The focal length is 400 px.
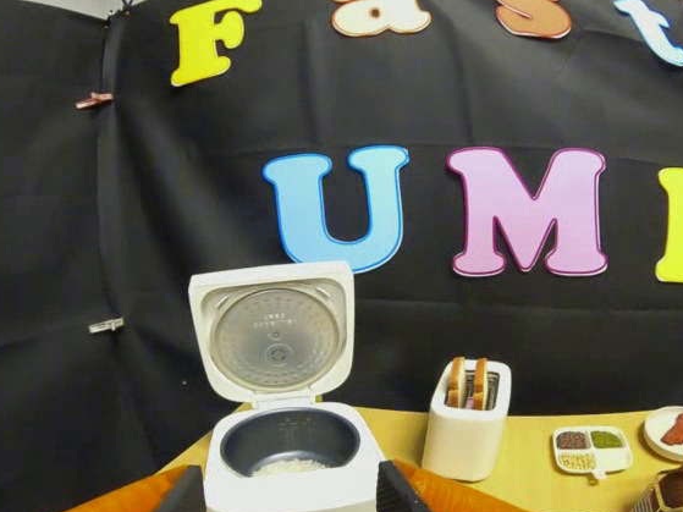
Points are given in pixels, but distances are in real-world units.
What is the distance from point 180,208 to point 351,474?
80.1 cm

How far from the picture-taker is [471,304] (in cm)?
80.2

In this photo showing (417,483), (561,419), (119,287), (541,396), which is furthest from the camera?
(119,287)

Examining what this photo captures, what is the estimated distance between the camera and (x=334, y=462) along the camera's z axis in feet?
1.774

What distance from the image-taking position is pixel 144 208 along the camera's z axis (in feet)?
3.093

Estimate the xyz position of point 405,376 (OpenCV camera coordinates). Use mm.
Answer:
(151, 307, 845)

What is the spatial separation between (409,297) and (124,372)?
839 mm

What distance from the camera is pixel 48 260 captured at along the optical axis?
0.789 meters

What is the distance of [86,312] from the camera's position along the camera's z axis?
881 mm

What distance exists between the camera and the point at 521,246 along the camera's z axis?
0.769 m

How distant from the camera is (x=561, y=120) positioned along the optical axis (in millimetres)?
716

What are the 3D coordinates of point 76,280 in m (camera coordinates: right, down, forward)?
(-0.696, 0.059, 0.865)

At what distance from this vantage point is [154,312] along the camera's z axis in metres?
0.969

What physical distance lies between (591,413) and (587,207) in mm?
544

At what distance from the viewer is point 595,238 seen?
72.8 centimetres

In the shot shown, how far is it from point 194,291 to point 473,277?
56.0 centimetres

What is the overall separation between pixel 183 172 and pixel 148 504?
0.941 metres

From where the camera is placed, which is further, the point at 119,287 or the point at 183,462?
the point at 119,287

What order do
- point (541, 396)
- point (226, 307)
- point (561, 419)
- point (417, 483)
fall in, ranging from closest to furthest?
1. point (417, 483)
2. point (226, 307)
3. point (561, 419)
4. point (541, 396)

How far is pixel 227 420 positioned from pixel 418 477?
1.667 ft

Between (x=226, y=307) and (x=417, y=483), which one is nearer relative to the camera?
(x=417, y=483)

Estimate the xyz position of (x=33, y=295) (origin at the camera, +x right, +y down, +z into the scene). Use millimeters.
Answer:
(-748, 91, 741)

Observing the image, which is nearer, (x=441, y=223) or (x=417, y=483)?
(x=417, y=483)
